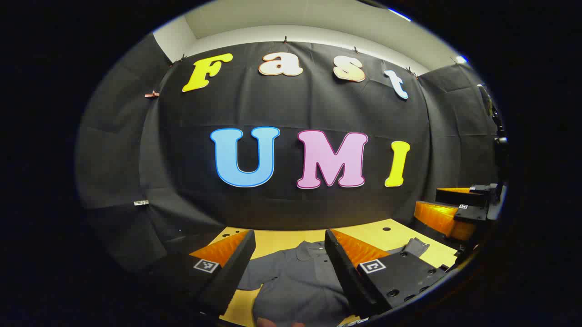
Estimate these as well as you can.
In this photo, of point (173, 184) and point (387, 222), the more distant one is point (387, 222).
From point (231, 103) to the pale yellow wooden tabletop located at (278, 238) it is 831 millimeters.
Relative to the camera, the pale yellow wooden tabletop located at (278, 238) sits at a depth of 691 millimeters.
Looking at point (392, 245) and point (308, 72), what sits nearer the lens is point (392, 245).
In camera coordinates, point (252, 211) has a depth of 732 millimeters.
